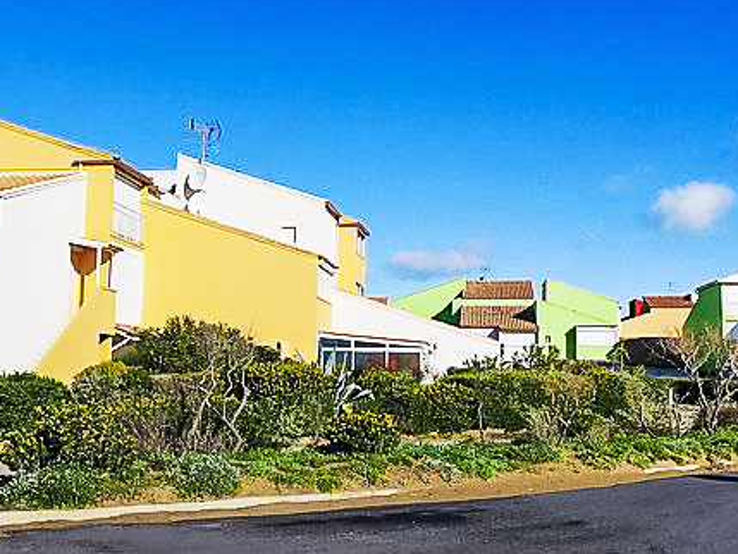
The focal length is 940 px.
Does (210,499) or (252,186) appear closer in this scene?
(210,499)

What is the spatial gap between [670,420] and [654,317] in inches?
1597

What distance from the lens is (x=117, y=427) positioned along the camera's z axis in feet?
45.4

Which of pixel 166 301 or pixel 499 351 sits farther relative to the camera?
pixel 499 351

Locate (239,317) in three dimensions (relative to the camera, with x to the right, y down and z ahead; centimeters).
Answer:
(-455, 143, 3314)

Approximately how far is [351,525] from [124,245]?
21097 mm

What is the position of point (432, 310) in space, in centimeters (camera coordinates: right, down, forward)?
(425, 225, 6271)

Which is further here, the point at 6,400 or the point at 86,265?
the point at 86,265

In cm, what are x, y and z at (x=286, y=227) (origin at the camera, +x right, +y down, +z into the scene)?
(-360, -213, 4092)

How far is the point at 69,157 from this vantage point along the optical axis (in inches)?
1174

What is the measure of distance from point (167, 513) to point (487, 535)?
424 centimetres

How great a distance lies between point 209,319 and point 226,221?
27.5 feet

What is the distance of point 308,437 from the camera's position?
62.1 feet

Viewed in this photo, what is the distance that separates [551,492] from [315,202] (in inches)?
1065

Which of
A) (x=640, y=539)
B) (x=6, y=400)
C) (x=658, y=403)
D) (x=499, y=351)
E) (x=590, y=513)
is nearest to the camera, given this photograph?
(x=640, y=539)

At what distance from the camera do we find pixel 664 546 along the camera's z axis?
1045cm

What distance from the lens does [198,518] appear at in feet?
39.5

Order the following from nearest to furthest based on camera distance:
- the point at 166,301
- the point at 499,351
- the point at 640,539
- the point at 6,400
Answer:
the point at 640,539 → the point at 6,400 → the point at 166,301 → the point at 499,351

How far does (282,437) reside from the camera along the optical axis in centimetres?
1773

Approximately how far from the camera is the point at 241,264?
3322 centimetres

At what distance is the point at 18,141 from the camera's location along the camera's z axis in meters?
30.2

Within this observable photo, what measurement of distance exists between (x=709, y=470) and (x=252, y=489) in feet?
34.1

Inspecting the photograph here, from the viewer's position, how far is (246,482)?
1389cm
